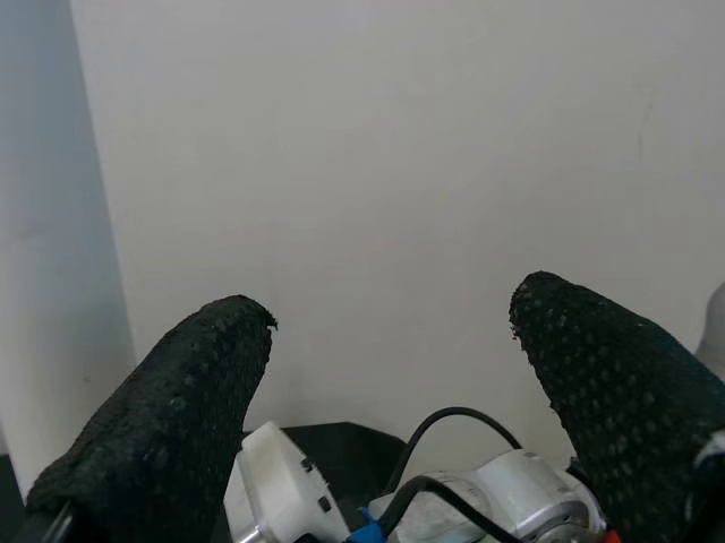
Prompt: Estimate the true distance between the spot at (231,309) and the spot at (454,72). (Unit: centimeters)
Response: about 33.3 cm

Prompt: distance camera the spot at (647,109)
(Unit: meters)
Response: about 0.398 m

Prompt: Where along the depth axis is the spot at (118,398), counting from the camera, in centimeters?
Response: about 6.3 cm

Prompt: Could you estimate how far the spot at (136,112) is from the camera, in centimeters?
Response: about 33.5 cm

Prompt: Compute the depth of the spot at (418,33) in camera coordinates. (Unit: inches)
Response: about 13.6 in

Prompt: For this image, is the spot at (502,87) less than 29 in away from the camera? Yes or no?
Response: yes

